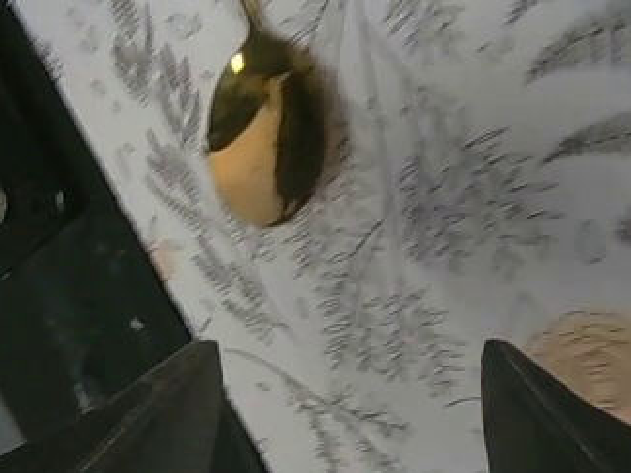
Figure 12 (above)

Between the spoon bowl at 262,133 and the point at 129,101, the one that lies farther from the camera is the point at 129,101.
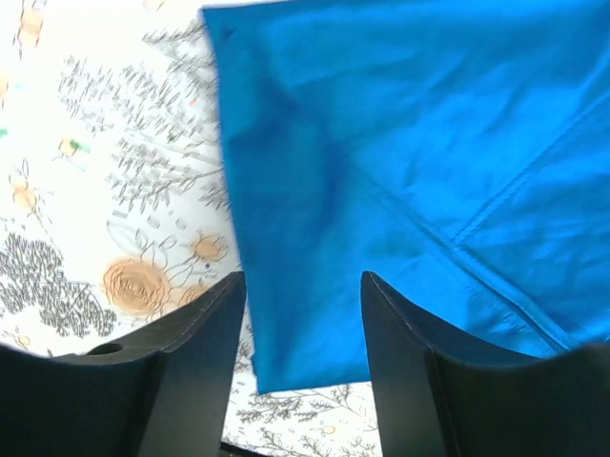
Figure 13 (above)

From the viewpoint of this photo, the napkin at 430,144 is 192 millimetres away.
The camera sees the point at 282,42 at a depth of 170 millimetres.
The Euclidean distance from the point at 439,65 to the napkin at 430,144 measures 38 millimetres.
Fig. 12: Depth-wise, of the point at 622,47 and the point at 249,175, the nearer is the point at 622,47.
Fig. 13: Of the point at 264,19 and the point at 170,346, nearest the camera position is the point at 170,346.
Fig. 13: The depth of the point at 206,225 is 213 millimetres.
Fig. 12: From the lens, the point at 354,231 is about 199 millimetres away.
